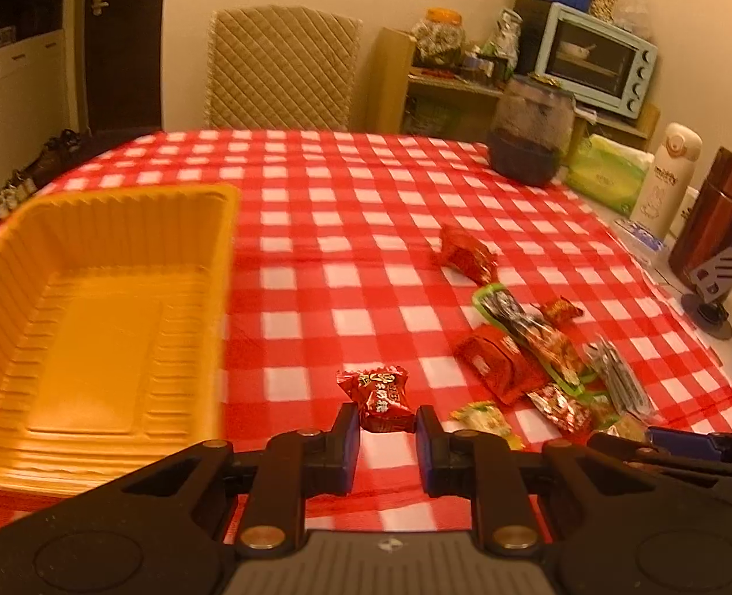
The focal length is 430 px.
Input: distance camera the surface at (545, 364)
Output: 30.1 centimeters
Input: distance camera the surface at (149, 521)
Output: 5.9 centimeters
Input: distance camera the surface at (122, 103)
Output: 255.6 centimeters
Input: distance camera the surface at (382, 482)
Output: 22.7 centimeters
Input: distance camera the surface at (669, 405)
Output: 29.2 centimeters
